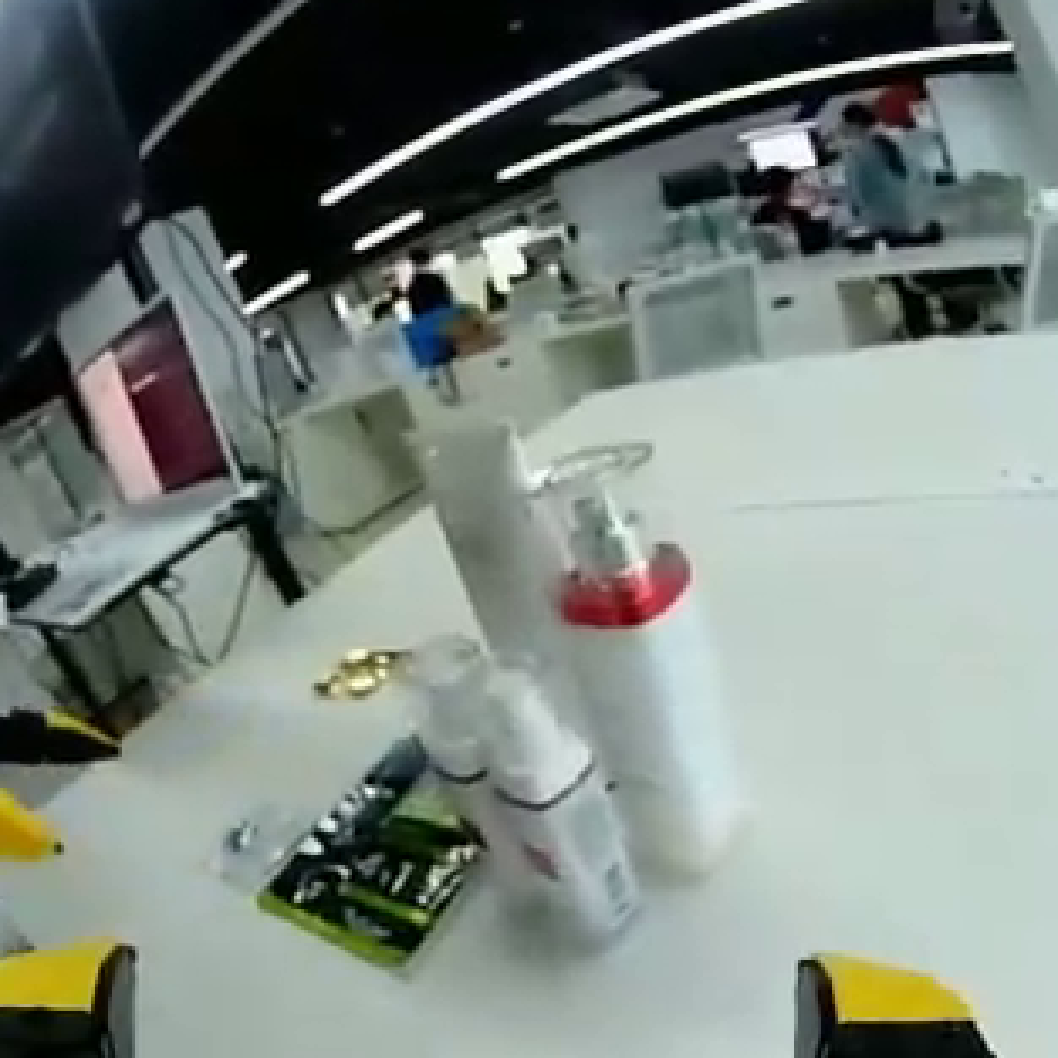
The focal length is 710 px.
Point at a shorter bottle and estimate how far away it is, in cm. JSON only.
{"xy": [545, 775], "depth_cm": 21.5}
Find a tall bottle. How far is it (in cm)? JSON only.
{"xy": [643, 667], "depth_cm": 22.0}
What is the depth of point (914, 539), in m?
0.398
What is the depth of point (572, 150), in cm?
457.6
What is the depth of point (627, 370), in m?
2.524
